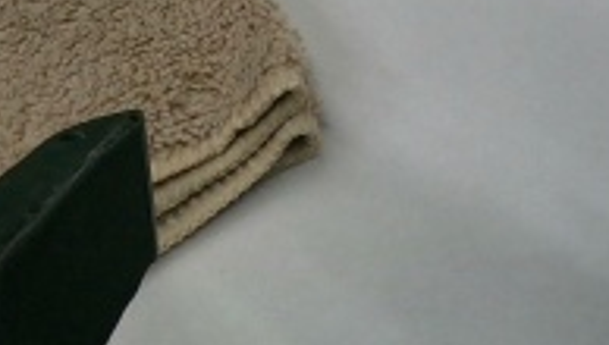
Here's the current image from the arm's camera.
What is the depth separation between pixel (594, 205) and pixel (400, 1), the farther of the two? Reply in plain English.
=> Approximately 3.5 cm.
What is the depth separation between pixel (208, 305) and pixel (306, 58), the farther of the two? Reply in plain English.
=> Approximately 2.2 cm.
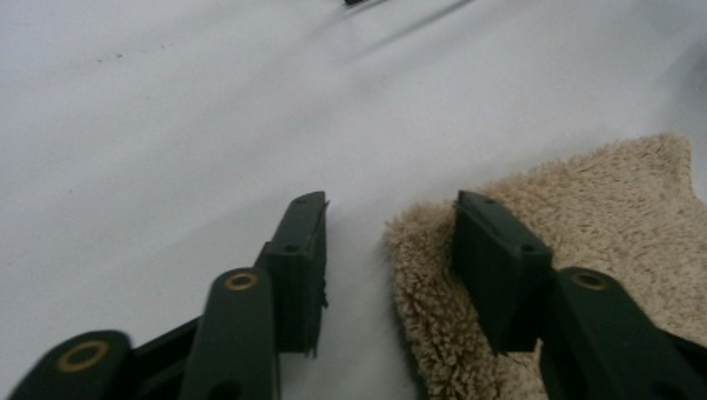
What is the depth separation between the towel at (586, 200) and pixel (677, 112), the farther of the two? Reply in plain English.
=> Approximately 5.8 cm.
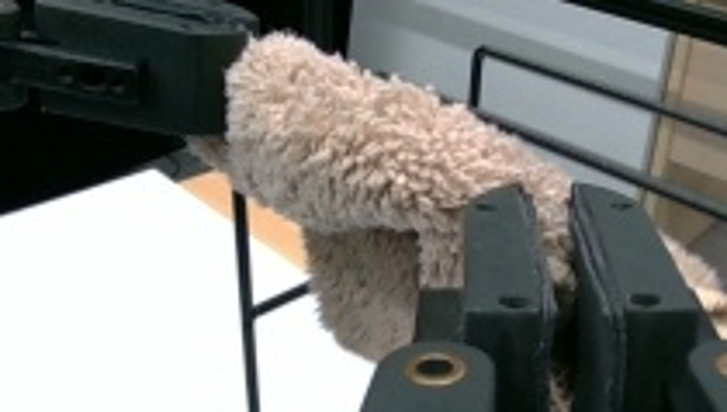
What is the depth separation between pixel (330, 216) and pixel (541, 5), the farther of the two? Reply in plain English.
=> Approximately 140.4 cm.
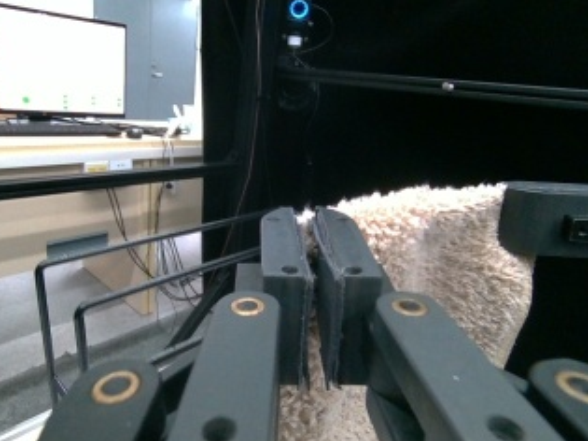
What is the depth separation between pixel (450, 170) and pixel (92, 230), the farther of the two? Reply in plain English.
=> Approximately 26.4 cm.
